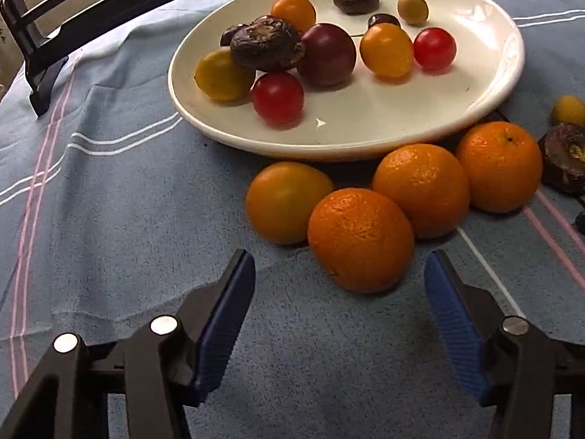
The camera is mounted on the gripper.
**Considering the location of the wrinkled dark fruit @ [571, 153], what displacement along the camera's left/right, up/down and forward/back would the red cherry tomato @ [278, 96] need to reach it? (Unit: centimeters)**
15.8 cm to the right; 3.3 cm down; 3.6 cm back

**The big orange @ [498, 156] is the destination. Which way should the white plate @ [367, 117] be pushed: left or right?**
right

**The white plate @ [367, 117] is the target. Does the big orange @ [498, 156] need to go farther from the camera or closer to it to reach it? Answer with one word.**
farther

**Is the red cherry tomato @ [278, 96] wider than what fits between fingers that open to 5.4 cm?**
no

